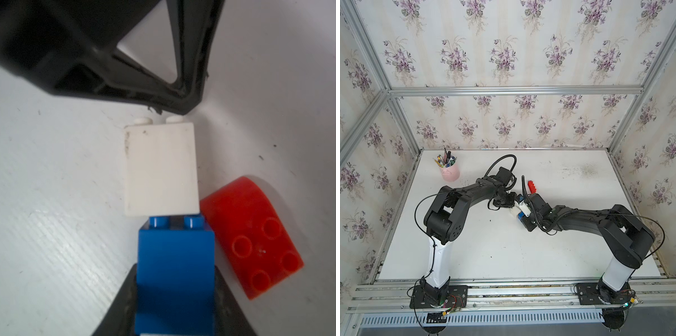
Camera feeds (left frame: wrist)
(1) how far do the fingers have to go forward to get to the white brick at (160, 168)
Solution: About 0.017 m.
(2) Estimate the left/right move needed to align the gripper with the white brick at (160, 168).
Solution: 0.006 m to the left.
(3) The distance from the gripper fingertips to the blue brick at (176, 255) is what?
Solution: About 0.021 m.
